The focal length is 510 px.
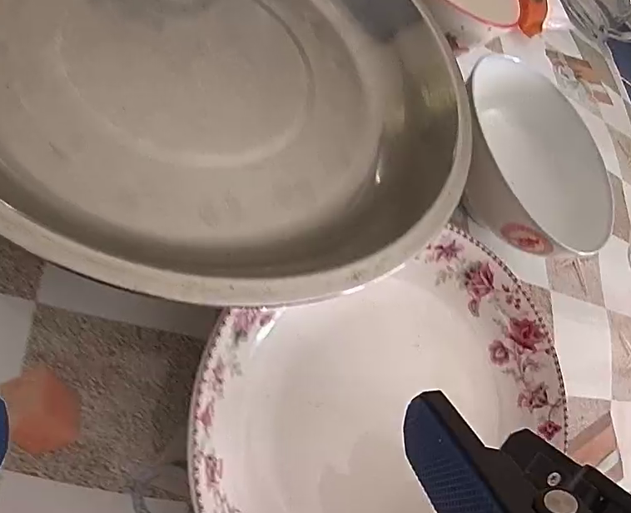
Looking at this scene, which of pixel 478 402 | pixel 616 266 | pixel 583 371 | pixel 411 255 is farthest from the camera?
pixel 616 266

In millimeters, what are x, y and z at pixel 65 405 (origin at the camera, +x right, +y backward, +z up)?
(-83, -154, -52)

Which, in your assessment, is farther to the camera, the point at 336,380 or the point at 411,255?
the point at 336,380

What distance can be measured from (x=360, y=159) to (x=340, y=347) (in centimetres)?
7.7

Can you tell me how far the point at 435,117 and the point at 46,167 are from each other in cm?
15.5

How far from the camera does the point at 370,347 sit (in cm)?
20.9

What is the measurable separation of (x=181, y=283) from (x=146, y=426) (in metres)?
0.074

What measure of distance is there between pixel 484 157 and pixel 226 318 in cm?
13.3

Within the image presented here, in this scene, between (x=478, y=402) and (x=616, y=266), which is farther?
(x=616, y=266)

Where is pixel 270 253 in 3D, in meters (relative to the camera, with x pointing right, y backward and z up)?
(-0.015, -0.173, 0.001)

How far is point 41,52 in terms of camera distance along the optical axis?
160 millimetres

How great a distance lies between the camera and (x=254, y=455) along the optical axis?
172mm

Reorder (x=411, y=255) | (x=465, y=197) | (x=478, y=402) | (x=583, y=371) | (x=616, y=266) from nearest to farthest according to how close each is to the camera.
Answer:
(x=411, y=255) < (x=478, y=402) < (x=465, y=197) < (x=583, y=371) < (x=616, y=266)

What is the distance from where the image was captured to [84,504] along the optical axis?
0.475ft

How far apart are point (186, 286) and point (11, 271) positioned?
8.6 centimetres

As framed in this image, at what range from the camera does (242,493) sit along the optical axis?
0.536ft

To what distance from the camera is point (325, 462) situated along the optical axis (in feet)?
0.606

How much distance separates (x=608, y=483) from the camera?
0.429 ft

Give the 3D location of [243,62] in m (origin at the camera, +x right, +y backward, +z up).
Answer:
(-0.028, -0.203, 0.082)

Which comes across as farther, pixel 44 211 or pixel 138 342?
pixel 138 342

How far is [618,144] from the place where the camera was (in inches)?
15.87

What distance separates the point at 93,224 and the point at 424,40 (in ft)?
0.560

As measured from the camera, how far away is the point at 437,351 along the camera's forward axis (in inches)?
8.83
